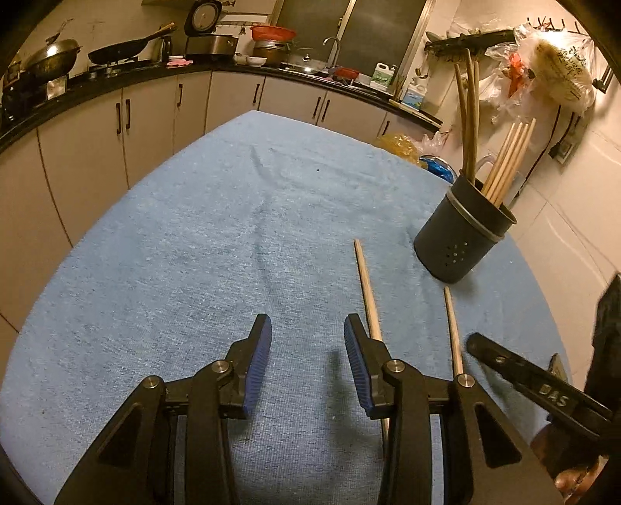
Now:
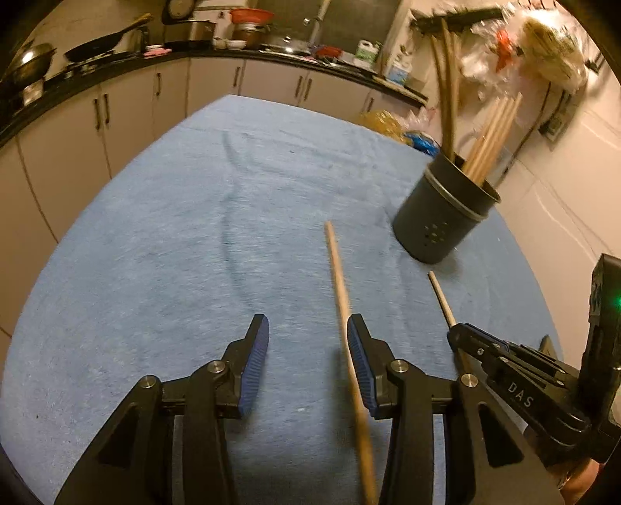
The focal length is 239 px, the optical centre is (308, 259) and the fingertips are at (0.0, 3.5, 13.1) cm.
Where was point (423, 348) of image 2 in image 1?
[445, 362]
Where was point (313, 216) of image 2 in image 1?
[342, 233]
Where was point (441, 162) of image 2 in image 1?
[463, 184]
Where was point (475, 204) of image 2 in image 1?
[493, 225]
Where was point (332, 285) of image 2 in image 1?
[362, 298]
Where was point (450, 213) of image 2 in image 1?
[470, 233]
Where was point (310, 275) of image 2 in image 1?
[341, 289]
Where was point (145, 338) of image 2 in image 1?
[174, 341]
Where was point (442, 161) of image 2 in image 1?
[464, 184]
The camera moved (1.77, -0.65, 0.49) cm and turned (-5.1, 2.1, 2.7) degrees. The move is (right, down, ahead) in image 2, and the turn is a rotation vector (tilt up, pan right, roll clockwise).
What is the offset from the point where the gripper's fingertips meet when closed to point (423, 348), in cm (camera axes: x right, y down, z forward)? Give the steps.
In image 1: (445, 362)
Lens distortion: too large to triangulate
Depth by eye ≈ 16.3 cm
Right of the camera ≈ 9.0 cm
Down from the camera ≈ 7.0 cm
Offset = (right, down, depth) - fingertips = (9.0, 7.0, 16.3) - (0.0, 3.5, 13.1) = (9.0, 3.5, 3.2) cm
Would closing now pinch that exact spot? no
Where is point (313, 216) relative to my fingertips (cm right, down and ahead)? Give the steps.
In image 1: (342, 233)
Lens distortion: small
With the camera's turn undone = (342, 233) rotated by (5.1, -2.1, -2.7) degrees = (332, 210)
Shift in x = 332 - 313 = 19 px
Pixels from centre = 332 - 308 = 24 px
Depth = (focal length · move right - pixels from centre · move ahead) / shift = (239 · 1.77 - 24 · 0.49) / 19 = (423.03 - 11.76) / 19 = 411.27 / 19 = 21.6 cm
Right of the camera = (x - centre x) · depth / focal length = (313 - 308) · 21.6 / 239 = 0.5 cm
Down from the camera = (y - centre y) · depth / focal length = (216 - 259) · 21.6 / 239 = -3.9 cm
Offset = (right, down, depth) - fingertips = (0.5, -3.9, 21.6) - (0.0, 3.5, 13.1) = (0.5, -7.4, 8.5) cm
Would closing now pinch that exact spot? no
